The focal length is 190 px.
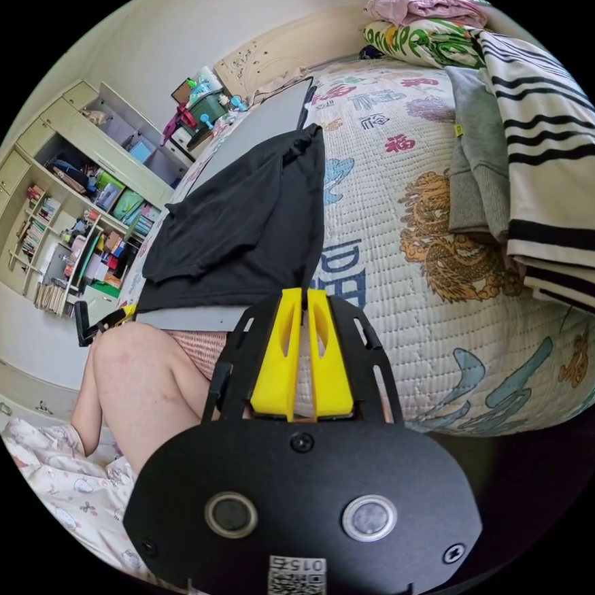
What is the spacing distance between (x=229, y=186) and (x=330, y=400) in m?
0.540

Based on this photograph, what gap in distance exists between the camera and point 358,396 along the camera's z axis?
0.061 m

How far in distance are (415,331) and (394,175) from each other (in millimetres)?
238

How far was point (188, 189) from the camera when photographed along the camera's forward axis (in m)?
0.770

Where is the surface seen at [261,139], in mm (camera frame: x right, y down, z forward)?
(-132, -555, 535)

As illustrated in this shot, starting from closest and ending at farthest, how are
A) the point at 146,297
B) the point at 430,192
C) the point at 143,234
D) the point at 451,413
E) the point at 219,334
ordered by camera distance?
the point at 451,413 < the point at 430,192 < the point at 219,334 < the point at 146,297 < the point at 143,234

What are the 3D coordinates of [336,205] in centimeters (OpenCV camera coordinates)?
(6.0, -14.3, 27.3)

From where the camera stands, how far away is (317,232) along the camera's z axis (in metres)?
0.260

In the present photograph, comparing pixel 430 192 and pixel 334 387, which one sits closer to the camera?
pixel 334 387

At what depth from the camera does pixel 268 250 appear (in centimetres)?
28.9

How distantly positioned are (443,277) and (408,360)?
0.098m

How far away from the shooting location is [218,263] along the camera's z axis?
33.3 cm

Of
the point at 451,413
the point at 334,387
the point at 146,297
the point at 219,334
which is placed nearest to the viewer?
the point at 334,387

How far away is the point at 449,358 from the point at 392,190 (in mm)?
237

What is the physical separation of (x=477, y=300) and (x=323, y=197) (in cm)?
26.5

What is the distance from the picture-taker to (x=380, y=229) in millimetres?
227

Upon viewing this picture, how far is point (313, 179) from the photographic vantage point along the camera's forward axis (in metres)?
0.312

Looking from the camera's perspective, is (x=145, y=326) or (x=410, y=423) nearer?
(x=410, y=423)

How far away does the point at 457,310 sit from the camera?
154mm

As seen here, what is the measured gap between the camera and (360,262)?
226 millimetres

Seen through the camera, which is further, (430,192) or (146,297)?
(146,297)

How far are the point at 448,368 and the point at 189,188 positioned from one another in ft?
3.609

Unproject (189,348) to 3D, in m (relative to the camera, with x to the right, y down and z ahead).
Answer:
(-0.206, 0.096, 0.325)
